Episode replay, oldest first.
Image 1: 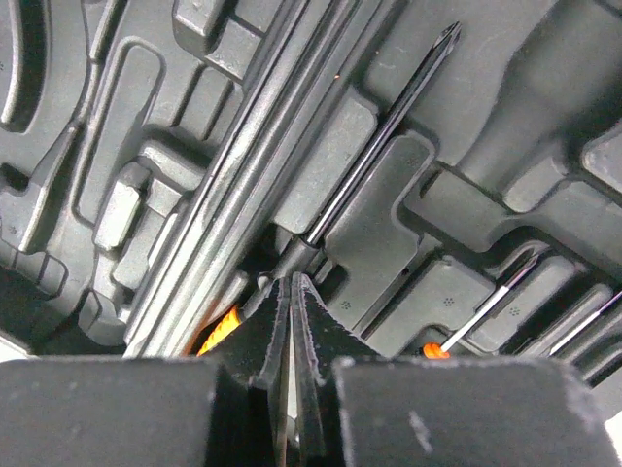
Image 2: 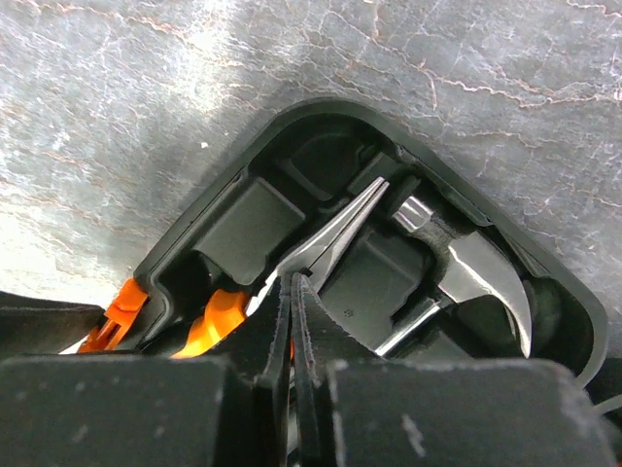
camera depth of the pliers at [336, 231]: 0.149 metres
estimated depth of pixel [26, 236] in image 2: 0.199 metres
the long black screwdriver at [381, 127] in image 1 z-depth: 0.129 metres
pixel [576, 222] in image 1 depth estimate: 0.135 metres
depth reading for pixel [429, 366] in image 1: 0.034 metres
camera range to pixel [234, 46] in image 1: 0.132 metres
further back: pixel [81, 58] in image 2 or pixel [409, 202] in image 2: pixel [81, 58] in image 2
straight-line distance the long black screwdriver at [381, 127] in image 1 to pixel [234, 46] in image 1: 0.053 metres
